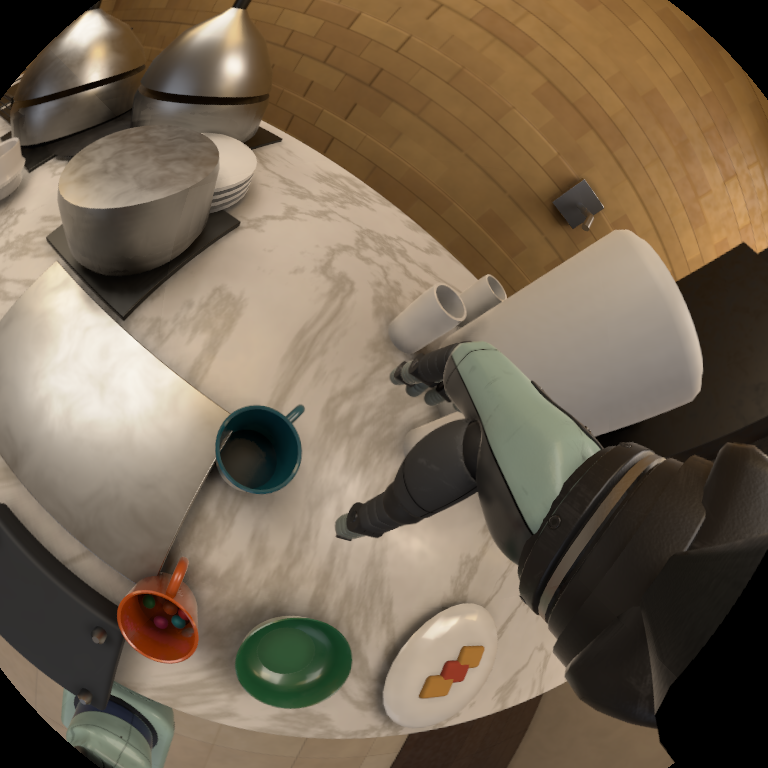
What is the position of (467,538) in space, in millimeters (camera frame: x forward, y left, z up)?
(468, -156, -288)

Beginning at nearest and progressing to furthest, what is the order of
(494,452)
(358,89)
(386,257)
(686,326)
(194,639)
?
(494,452) < (194,639) < (686,326) < (386,257) < (358,89)

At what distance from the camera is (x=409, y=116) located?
96.6 cm

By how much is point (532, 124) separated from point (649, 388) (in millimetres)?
1351

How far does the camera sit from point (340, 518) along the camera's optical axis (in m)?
0.155

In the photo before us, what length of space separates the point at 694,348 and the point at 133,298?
72.7 cm

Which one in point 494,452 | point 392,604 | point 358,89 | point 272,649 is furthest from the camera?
point 358,89

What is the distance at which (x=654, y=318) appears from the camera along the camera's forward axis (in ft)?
0.736

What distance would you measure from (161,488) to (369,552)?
0.286 m

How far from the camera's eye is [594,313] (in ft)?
0.947

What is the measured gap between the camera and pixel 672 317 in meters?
0.206

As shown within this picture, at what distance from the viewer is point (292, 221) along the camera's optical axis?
50.0cm

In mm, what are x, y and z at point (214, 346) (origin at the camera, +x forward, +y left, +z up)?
(343, 230, 51)

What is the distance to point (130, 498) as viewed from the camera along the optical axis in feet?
0.670

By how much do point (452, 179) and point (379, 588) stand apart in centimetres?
161.5

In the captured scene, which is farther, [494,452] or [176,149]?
[176,149]

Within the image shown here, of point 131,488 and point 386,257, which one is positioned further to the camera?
point 386,257

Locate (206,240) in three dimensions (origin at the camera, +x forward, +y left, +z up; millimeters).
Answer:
(369, 291, 235)

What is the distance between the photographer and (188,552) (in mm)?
237

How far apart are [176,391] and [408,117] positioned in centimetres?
152.2

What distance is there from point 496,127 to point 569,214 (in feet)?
1.807

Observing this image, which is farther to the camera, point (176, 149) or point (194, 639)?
point (176, 149)

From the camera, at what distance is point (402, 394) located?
0.501 meters
